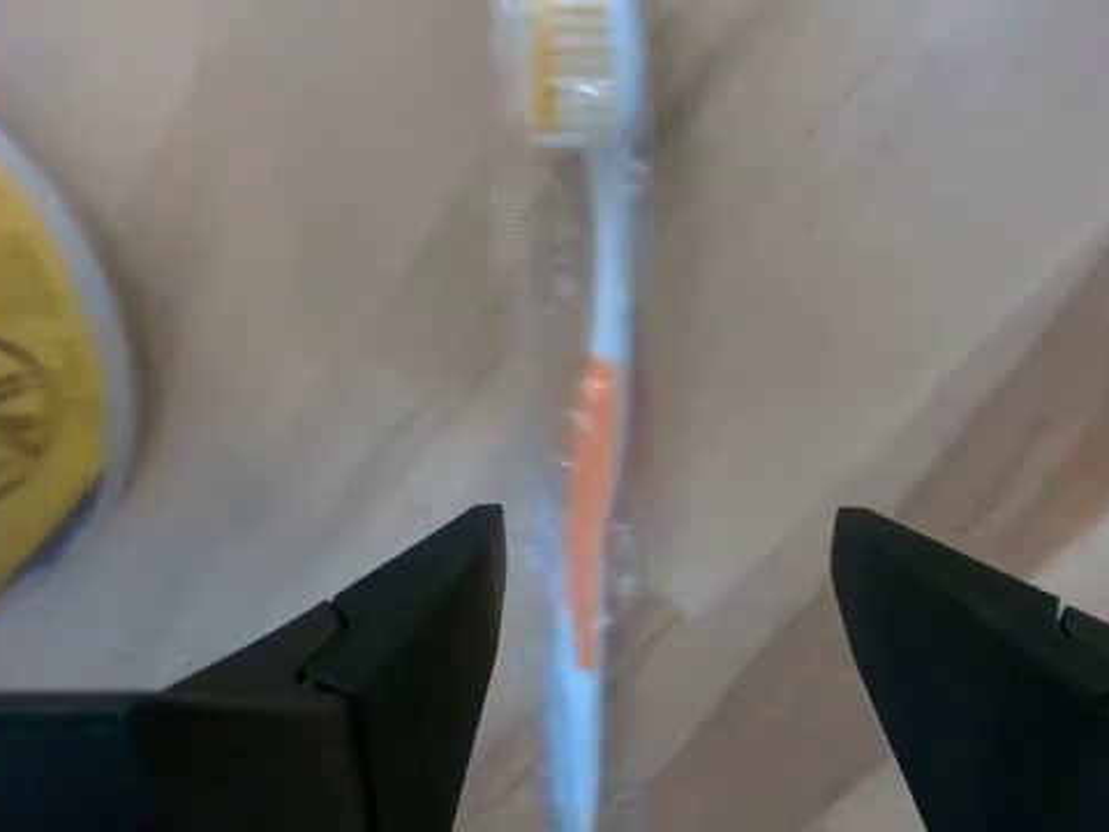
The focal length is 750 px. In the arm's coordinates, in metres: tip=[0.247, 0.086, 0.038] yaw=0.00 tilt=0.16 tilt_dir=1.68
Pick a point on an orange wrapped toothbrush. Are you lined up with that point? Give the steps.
Orange wrapped toothbrush: at (588, 440)
Where the gripper would land: (659, 484)
Offset right in the image ≈ -0.014 m
Offset up in the image ≈ 0.009 m
Image right, in the arm's axes = (cos(yaw), sin(yaw)) = (cos(0.00), sin(0.00)) = (1.000, 0.000)
Image up, in the arm's axes = (-sin(yaw), cos(yaw)) = (0.000, 1.000)
Move = offset right · image right + offset up · image up = -0.014 · (1.000, 0.000) + 0.009 · (0.000, 1.000) = (-0.014, 0.009) m
New position = tip + move = (0.247, 0.086) + (-0.014, 0.009) = (0.233, 0.095) m
Length of the move = √((-0.014)² + 0.009²) = 0.017 m
Lined up (within 0.02 m)? 0.017 < 0.02, so yes
